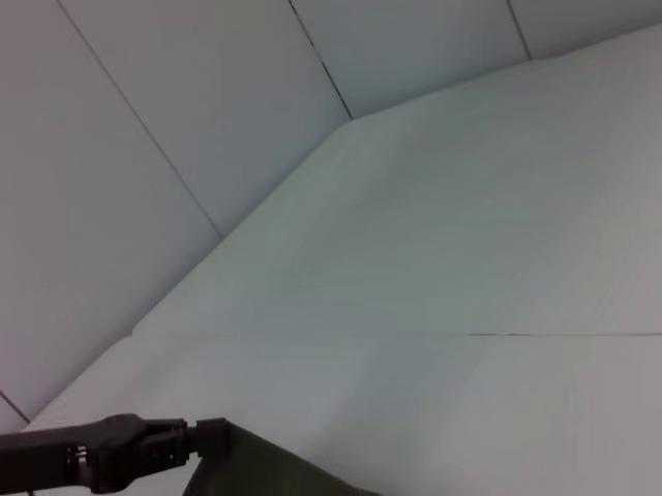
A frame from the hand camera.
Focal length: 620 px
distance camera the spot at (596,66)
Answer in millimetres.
Approximately 791 mm.

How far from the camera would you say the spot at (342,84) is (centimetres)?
Maybe 117.5 cm.

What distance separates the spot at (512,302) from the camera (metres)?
Depth: 0.479 m.

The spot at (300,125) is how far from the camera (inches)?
I'd say 44.7 in.

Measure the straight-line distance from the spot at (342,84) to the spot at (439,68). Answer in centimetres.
Estimated: 20.9 cm.

